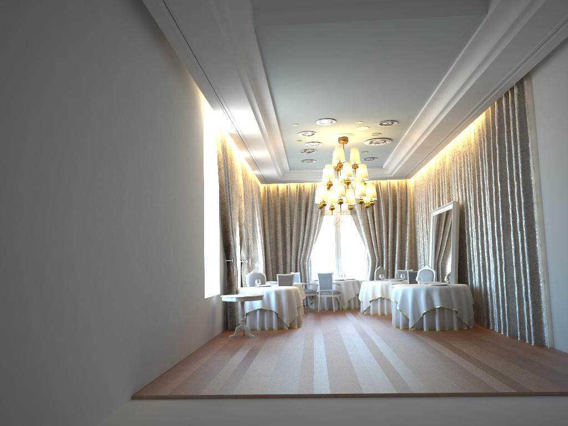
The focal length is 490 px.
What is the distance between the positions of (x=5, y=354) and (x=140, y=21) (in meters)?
4.06

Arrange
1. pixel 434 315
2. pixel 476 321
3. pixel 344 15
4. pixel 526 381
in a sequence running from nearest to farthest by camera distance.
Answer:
pixel 526 381 < pixel 344 15 < pixel 434 315 < pixel 476 321

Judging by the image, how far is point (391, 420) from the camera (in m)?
4.17

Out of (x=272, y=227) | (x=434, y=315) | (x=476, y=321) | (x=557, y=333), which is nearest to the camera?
(x=557, y=333)

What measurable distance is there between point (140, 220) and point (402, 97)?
18.5 feet

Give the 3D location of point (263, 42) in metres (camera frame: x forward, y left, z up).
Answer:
(6.69, 0.28, 2.32)

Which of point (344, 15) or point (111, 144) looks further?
point (344, 15)

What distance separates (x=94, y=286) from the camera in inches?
168

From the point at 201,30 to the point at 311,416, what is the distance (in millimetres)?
4359

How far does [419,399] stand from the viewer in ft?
15.7

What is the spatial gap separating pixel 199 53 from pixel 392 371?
4.67m

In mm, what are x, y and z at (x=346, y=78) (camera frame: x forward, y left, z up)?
(8047, -1030, 2201)

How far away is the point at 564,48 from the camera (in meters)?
6.65

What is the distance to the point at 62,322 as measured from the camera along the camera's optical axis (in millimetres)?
3717

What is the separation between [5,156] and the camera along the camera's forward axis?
10.1 ft

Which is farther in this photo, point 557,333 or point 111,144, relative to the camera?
point 557,333

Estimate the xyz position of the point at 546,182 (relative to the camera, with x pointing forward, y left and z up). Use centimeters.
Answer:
(728, -388, 46)

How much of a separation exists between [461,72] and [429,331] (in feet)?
15.5

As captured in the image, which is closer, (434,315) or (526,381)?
(526,381)

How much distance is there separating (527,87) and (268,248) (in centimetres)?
1003

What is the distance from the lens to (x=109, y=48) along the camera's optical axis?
4758 millimetres

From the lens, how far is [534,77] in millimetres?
7560

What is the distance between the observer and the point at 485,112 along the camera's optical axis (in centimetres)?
943
